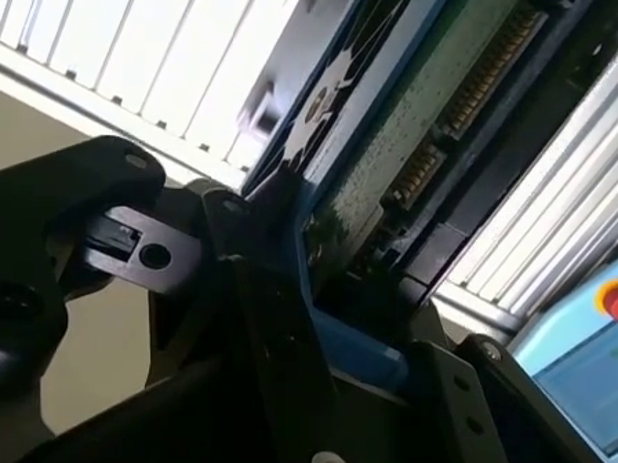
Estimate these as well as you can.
Operator: depth of the disk located at 439,116
Report lengths in cm. Number only.
Robot: 11.1
Operator: Depth to the spot at pixel 287,345, please. Report lengths in cm. Number only.
Robot: 8.5
Operator: the depth at the spot at pixel 553,363 in cm? Number only.
Robot: 53.0
Operator: Let me know the depth of the spot at pixel 100,29. Report lengths in cm. Number only.
Robot: 42.7
Operator: How far into the scene is the spot at pixel 64,452, counting from the camera in cm? Number only.
Robot: 6.1
Operator: If I drew a straight line from the spot at pixel 100,29 to the disk located at 439,116, how long would it be in cm? Number only.
Robot: 39.3
Operator: Can you tell how far the spot at pixel 592,302 is from the camera in cm? Number only.
Robot: 49.8
